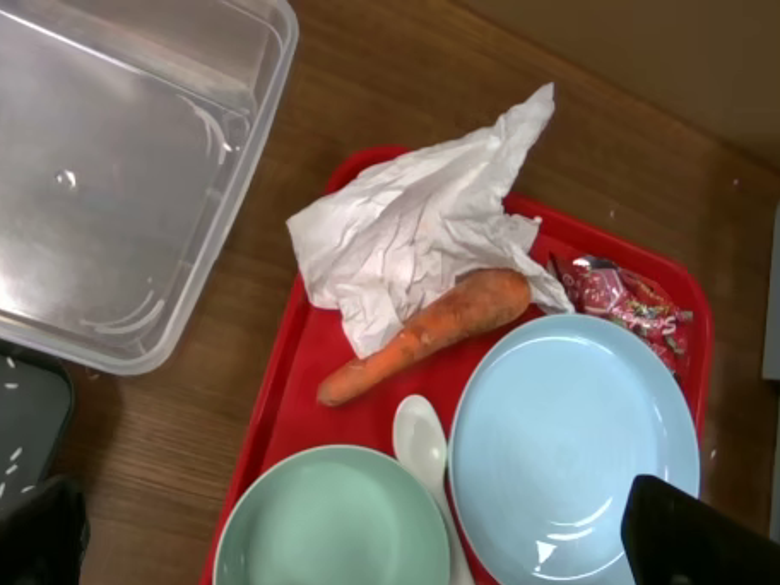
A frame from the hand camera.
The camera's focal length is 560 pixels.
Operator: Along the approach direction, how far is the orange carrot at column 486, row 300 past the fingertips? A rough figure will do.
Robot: About 23cm, forward only.
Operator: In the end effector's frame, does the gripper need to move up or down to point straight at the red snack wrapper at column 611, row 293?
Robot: For pointing at the red snack wrapper at column 611, row 293, the required vertical shift in the gripper frame is down.
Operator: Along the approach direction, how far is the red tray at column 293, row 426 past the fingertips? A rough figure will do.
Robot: About 19cm, forward only.
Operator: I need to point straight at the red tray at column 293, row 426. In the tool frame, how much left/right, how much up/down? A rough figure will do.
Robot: The in-plane displacement from the gripper axis to the red tray at column 293, row 426 amounts to 4cm to the left and 13cm down.
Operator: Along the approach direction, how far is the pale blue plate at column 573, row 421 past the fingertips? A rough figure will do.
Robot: About 23cm, forward only.
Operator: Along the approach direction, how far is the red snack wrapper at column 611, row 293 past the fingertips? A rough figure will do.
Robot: About 28cm, forward only.
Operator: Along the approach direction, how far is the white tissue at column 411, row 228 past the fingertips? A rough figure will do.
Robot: About 25cm, forward only.
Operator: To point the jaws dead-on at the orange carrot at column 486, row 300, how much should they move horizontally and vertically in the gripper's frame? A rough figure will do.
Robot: To center the orange carrot at column 486, row 300 on the tool axis, the gripper moves 8cm to the right and 7cm down.
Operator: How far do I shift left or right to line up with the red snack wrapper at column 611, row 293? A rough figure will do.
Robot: Roughly 18cm to the right for the red snack wrapper at column 611, row 293.
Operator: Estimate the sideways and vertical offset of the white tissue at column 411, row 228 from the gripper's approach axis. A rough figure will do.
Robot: In the gripper frame, pointing the fingers straight at the white tissue at column 411, row 228 calls for a shift of 3cm to the right and 3cm down.
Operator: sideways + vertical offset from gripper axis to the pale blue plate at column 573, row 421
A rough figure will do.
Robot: The alignment correction needed for the pale blue plate at column 573, row 421 in the tool frame is 14cm to the right and 16cm down.
